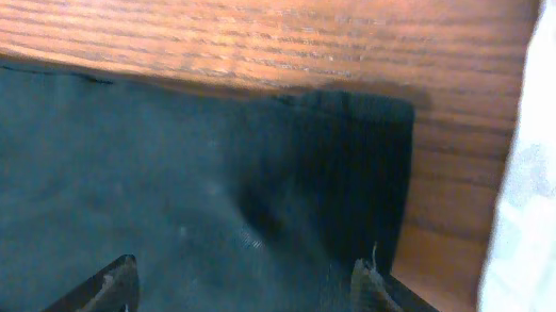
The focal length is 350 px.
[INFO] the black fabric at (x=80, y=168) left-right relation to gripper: Left
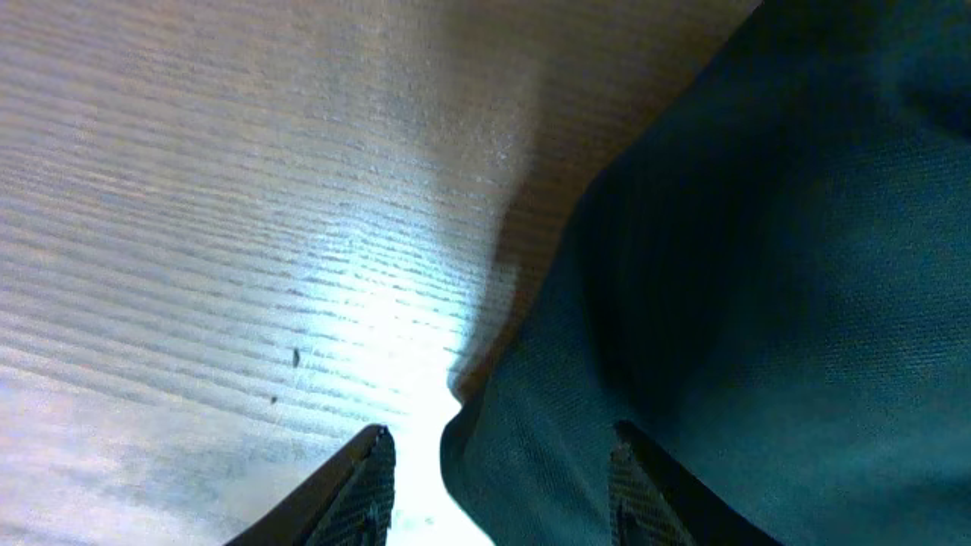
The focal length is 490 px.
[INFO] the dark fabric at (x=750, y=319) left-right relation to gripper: Right
